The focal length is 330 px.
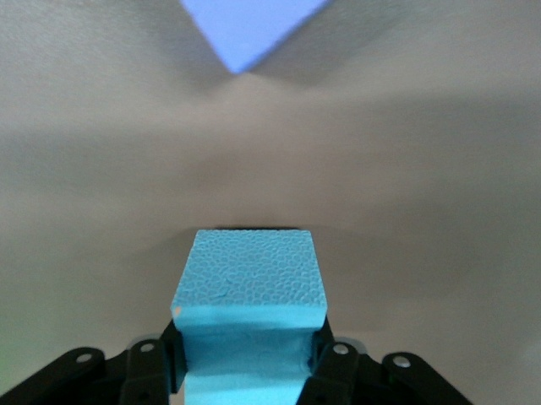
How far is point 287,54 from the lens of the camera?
0.146 metres

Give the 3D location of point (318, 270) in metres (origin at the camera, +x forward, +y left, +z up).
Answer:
(0.143, -0.020, -0.028)

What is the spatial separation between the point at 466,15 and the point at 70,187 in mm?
206

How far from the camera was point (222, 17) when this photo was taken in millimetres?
86

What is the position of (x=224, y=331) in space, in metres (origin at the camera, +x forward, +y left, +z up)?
(0.125, 0.019, -0.048)

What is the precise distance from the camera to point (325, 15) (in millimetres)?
140

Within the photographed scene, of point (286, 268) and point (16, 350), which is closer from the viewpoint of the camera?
point (286, 268)

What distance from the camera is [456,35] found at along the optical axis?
0.470 ft

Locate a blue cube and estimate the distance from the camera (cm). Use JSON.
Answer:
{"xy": [250, 283], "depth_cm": 13.3}

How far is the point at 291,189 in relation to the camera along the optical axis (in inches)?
6.77

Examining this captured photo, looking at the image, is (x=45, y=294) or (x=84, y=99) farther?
(x=45, y=294)

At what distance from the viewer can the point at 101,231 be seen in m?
0.181

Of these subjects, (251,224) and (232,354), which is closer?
(232,354)

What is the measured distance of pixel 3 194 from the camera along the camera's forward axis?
0.172 metres

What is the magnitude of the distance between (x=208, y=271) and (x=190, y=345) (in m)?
0.030

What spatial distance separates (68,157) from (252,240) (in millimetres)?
102

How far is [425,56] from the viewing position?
0.147 metres

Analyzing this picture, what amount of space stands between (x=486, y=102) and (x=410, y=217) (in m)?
0.066
